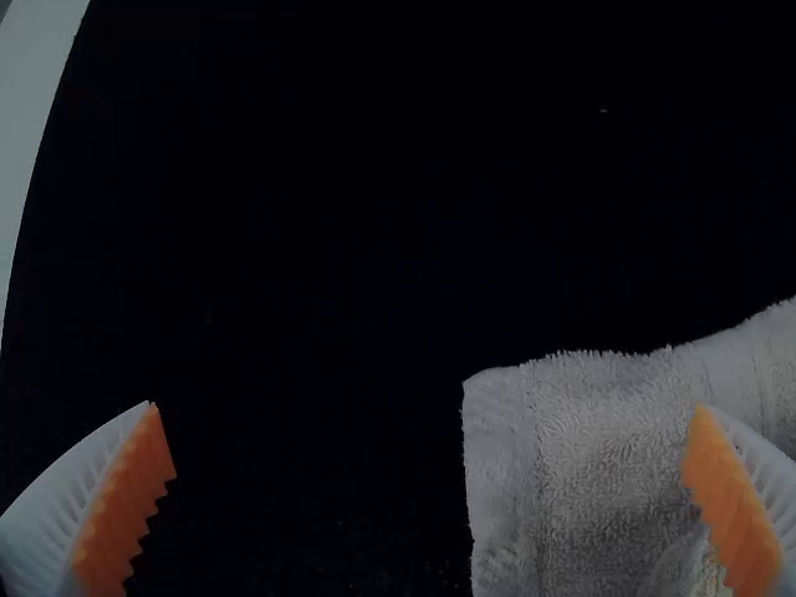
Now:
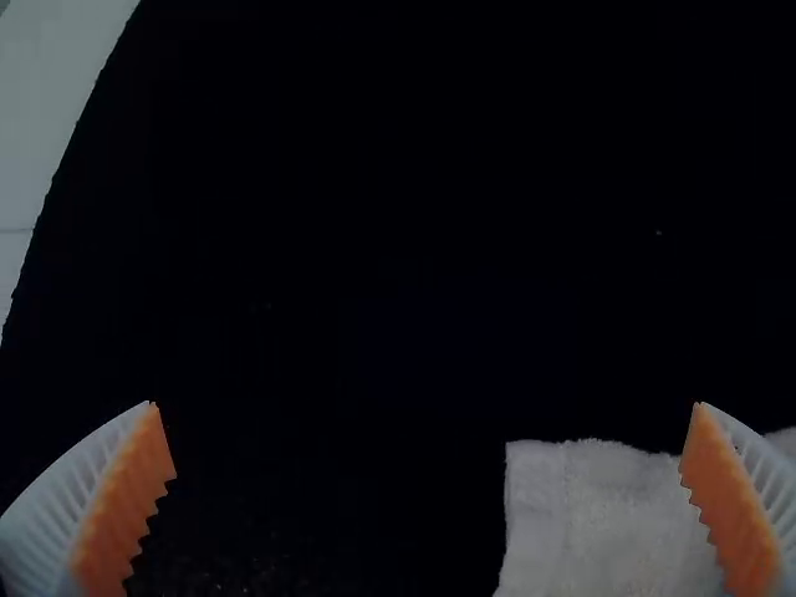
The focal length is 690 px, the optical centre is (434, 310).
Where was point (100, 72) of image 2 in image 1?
[38, 148]
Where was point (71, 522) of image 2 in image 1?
on the gripper
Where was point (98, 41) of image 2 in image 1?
[33, 121]
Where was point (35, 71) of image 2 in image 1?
out of view
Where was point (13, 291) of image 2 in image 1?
out of view
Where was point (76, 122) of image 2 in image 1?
[25, 201]
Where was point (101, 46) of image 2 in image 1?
[36, 124]
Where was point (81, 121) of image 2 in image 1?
[28, 198]
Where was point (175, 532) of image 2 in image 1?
[169, 572]
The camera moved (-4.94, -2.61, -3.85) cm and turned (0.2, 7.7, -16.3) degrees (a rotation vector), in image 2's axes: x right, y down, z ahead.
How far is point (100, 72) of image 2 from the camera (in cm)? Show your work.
In image 1: (38, 148)
Lens distortion: too large to triangulate
Estimated depth ≈ 36.9 cm
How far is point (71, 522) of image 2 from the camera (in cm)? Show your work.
In image 1: it moves with the camera, so can't triangulate
Estimated depth ≈ 8.7 cm
